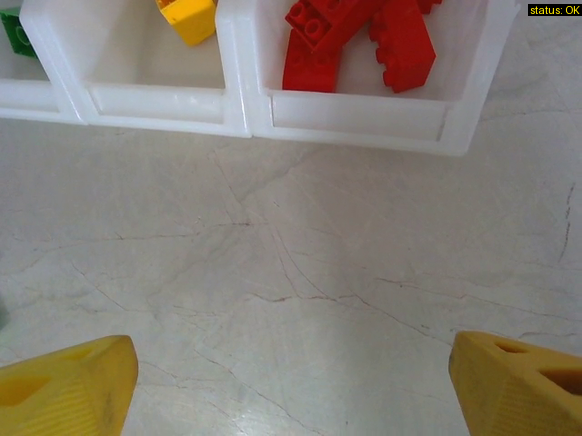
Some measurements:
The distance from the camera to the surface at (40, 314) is 26.3 cm.
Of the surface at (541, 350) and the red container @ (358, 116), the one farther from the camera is the red container @ (358, 116).
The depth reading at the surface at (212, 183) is 24.7 cm.
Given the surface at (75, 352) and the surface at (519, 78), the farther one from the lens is the surface at (519, 78).
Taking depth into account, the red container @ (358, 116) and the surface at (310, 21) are 6.1 cm apart.
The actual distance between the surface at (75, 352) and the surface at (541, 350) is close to 10.4 cm.
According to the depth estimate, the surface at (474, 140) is 21.3 cm from the camera.
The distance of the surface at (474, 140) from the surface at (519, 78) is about 4.6 cm.
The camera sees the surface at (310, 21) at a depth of 19.6 cm.
